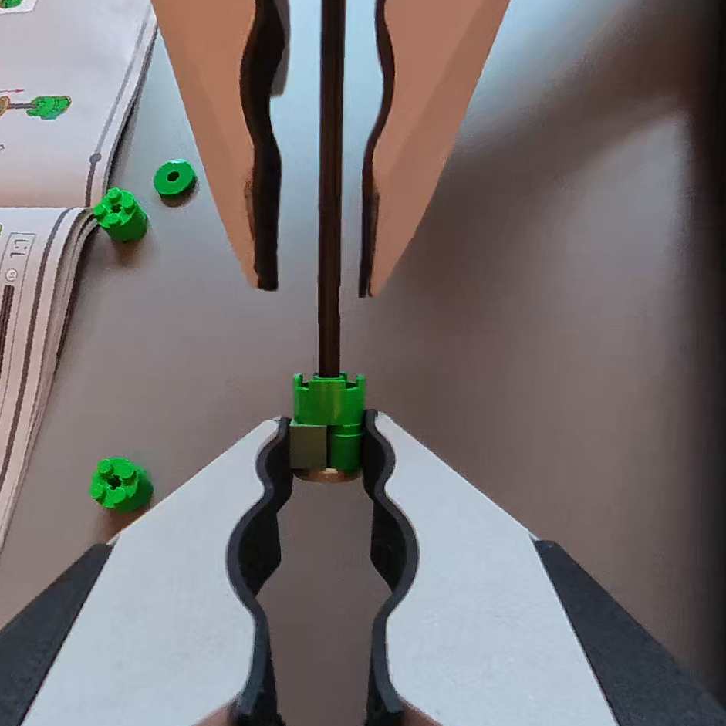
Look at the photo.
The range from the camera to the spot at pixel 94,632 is 0.073 m.
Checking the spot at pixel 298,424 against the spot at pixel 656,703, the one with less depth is the spot at pixel 656,703.
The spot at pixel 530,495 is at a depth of 0.172 m.
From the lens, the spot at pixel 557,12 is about 0.251 m away.
